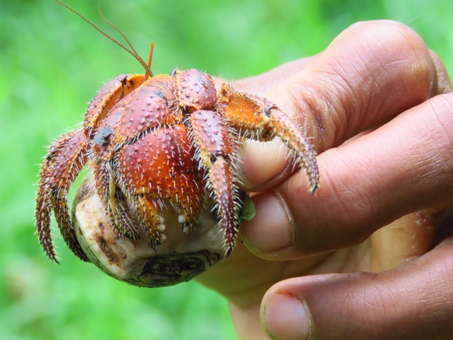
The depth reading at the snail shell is 170 mm.
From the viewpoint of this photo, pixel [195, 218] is 166 mm away.
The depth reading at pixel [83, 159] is 176 mm.
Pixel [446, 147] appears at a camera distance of 179 mm.
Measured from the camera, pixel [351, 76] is 194 mm away.
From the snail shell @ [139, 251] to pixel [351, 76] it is 67 mm.
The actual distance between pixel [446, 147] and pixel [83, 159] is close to 81 mm.
